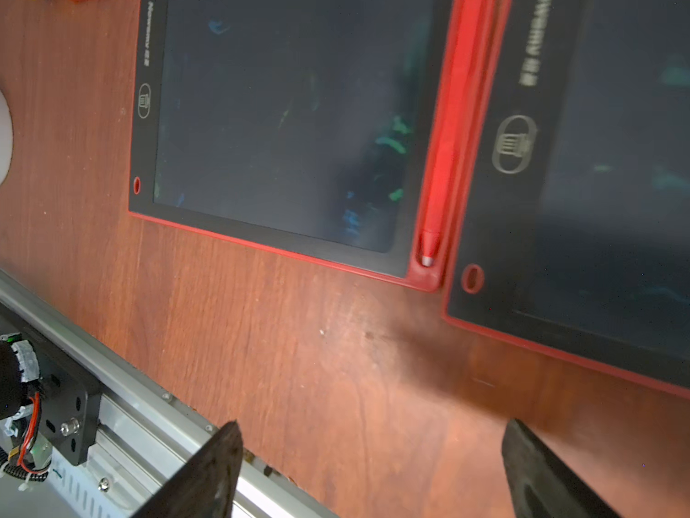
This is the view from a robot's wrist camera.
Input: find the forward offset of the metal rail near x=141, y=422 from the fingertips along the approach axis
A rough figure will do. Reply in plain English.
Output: Measured along the approach axis, the fingertips are short of the metal rail near x=141, y=422 by 9 centimeters.
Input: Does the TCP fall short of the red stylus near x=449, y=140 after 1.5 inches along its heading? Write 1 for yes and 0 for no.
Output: 1
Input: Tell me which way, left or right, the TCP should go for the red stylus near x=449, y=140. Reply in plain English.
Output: To grasp the red stylus near x=449, y=140, the jaws have to slide right.
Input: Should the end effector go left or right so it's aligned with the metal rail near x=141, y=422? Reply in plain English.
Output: To bring the tool in line with the metal rail near x=141, y=422, nudge it left.
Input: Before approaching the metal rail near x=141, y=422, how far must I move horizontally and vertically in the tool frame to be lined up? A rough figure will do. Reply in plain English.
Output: In the gripper's frame, pointing the fingers straight at the metal rail near x=141, y=422 calls for a shift of 17 centimeters left and 11 centimeters down.
